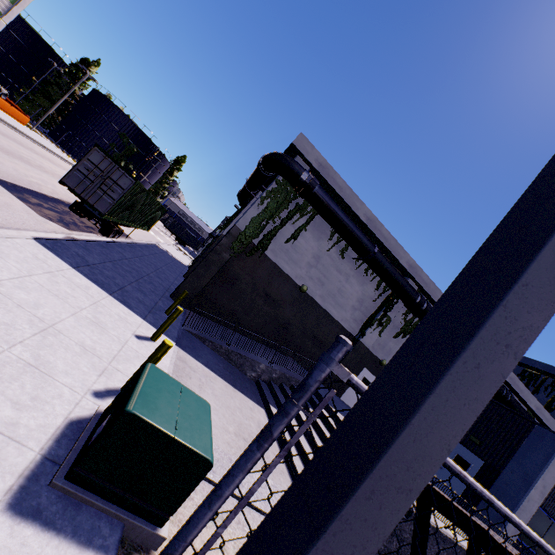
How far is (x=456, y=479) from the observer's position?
12.4 meters

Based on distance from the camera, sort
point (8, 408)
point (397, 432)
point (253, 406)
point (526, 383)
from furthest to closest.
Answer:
point (526, 383), point (253, 406), point (8, 408), point (397, 432)

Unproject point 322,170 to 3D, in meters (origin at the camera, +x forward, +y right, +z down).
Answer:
(14.85, 2.36, -5.65)

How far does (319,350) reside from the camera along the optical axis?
17054 millimetres

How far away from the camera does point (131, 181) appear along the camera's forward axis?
13.1 metres

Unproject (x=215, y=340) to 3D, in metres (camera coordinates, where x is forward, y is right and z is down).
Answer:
(12.11, -2.66, 2.73)

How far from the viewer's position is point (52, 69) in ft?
155

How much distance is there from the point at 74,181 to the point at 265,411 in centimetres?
1280

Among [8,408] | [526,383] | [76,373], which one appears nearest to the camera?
[8,408]

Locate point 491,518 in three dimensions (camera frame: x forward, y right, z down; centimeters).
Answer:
(1063, 807, 911)

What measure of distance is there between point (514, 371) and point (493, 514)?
2416cm

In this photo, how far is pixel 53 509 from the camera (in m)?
2.82

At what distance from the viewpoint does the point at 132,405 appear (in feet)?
10.7

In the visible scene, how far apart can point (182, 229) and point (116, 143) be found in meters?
19.9

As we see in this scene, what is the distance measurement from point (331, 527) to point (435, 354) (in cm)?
49

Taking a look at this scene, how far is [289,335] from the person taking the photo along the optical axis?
16.4 metres

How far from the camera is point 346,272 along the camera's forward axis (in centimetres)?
1694

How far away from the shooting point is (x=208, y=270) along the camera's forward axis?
14.4 m

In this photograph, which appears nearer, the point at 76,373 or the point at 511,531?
the point at 76,373

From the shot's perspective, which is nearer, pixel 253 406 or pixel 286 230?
pixel 253 406

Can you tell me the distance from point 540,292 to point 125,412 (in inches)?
146

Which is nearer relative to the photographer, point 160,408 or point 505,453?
point 160,408

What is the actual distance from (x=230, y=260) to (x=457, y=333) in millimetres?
14720
